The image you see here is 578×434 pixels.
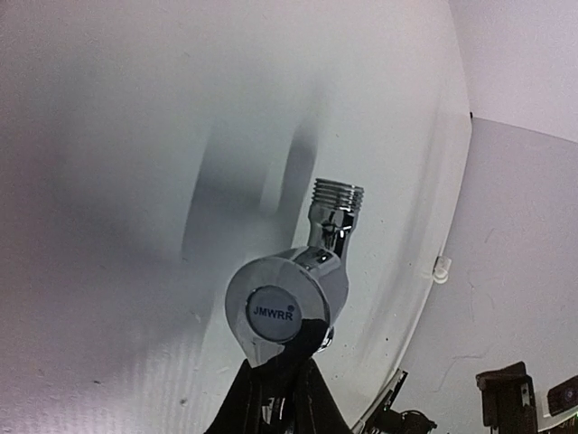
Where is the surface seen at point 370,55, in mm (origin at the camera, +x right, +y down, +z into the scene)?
(49, -85, 149)

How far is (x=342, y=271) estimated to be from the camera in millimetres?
106

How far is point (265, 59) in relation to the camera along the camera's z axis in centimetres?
9.3

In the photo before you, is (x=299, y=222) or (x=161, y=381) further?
(x=299, y=222)

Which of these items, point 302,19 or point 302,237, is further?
point 302,237

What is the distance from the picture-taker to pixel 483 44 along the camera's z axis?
38.9 centimetres

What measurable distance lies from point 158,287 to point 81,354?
0.102 feet

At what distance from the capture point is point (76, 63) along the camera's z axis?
0.165 feet

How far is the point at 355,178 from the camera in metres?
0.17

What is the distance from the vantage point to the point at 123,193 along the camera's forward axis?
6.9 centimetres

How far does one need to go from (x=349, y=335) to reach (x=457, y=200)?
2.110 ft

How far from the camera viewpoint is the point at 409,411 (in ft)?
1.94

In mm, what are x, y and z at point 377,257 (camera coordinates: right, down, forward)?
(78, 37, 241)

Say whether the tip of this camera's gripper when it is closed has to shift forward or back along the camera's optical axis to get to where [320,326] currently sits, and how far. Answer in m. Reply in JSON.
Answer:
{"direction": "back", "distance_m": 0.019}

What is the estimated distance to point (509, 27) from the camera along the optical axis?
0.32m

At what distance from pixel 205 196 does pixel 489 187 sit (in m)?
0.82

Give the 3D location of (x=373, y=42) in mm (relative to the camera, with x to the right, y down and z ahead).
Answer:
(51, -93, 148)

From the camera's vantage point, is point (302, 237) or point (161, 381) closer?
point (161, 381)

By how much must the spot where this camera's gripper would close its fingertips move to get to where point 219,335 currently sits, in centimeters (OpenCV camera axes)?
(-2.4, -0.4, 1.8)

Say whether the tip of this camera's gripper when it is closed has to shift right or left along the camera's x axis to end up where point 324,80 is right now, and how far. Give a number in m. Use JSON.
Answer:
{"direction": "right", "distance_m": 0.018}

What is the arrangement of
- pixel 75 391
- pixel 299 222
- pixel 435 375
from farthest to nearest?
pixel 435 375 > pixel 299 222 > pixel 75 391

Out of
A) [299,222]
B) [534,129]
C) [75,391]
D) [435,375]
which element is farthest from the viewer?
[435,375]

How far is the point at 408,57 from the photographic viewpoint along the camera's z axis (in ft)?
0.65

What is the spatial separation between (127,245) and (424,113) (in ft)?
0.91

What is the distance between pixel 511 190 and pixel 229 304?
83.9cm

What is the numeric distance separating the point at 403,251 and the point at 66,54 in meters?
0.33

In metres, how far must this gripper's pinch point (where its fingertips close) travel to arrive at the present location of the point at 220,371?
0.04
